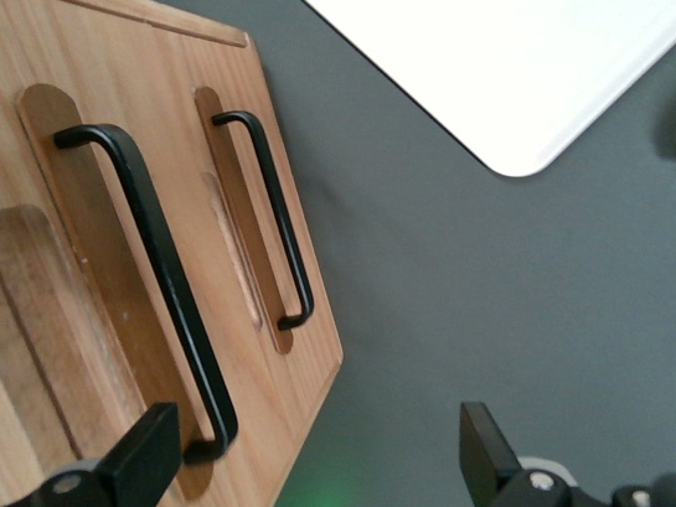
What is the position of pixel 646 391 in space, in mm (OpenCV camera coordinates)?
(292, 130, 445)

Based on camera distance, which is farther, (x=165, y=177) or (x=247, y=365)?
(x=247, y=365)

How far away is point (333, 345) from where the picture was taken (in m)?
0.49

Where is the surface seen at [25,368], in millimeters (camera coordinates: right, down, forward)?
(-118, 44, 182)

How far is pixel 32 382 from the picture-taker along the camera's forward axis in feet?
0.60

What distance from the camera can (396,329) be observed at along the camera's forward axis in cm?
49.4

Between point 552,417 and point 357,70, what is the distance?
1.276 feet

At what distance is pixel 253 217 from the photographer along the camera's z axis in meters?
0.36

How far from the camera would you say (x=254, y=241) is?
36.1cm

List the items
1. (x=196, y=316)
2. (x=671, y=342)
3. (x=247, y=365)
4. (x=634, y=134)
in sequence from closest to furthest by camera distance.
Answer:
(x=196, y=316), (x=247, y=365), (x=634, y=134), (x=671, y=342)

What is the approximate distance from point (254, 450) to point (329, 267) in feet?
0.72

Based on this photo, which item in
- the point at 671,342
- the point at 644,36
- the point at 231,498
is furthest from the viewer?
the point at 671,342

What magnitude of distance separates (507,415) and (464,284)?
15.1 cm

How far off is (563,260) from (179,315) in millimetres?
350

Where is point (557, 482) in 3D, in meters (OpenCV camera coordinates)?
(0.043, 0.045, 0.094)

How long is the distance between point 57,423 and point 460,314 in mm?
364

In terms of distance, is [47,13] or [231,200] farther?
[231,200]

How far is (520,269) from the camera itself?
0.44 metres

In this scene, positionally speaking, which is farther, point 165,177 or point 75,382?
point 165,177

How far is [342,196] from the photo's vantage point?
0.47 metres

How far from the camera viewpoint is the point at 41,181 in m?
0.20

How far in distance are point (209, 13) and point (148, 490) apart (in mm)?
437

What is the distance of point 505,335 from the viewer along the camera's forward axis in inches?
18.30
